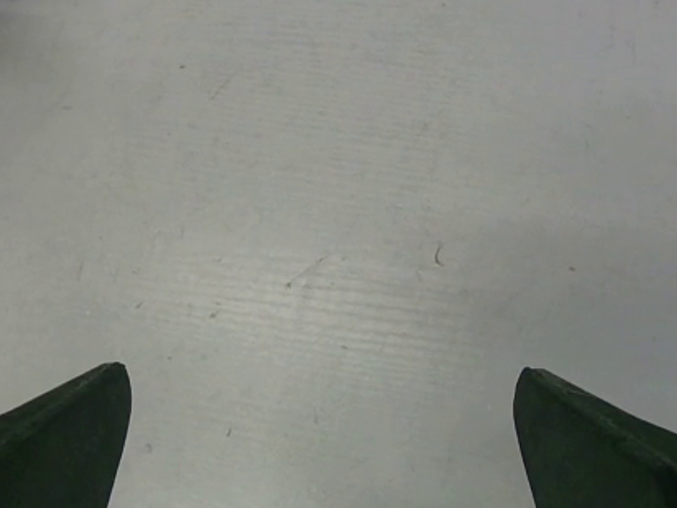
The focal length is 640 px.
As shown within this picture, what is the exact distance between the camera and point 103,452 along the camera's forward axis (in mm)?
128

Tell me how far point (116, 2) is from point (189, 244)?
134 millimetres

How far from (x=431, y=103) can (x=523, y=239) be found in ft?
0.24

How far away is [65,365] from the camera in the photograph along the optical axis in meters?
0.29

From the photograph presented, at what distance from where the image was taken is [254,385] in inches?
10.73

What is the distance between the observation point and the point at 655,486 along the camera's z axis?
0.08m

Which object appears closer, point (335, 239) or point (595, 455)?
point (595, 455)

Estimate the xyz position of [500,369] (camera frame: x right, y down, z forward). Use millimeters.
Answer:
(66, 47, 256)

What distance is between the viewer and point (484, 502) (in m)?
0.25

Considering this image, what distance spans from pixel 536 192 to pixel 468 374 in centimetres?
8.1

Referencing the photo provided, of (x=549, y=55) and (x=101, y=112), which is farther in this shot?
(x=101, y=112)

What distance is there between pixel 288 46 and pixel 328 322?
0.13 metres

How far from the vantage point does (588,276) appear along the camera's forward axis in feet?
0.85

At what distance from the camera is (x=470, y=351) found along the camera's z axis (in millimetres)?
260

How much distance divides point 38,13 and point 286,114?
0.15 m

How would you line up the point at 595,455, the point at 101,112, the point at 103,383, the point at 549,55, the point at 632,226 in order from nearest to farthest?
the point at 595,455 < the point at 103,383 < the point at 632,226 < the point at 549,55 < the point at 101,112

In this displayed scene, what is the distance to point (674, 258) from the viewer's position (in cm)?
25.3

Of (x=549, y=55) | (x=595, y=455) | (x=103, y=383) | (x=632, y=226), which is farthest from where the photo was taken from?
(x=549, y=55)

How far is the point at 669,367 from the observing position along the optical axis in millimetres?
245

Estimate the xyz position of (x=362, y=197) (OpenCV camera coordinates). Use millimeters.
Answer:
(11, -24, 282)

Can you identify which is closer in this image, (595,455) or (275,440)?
(595,455)

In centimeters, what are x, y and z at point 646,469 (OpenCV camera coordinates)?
(4.3, 3.0, 8.6)

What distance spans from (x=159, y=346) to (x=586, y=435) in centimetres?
21.6
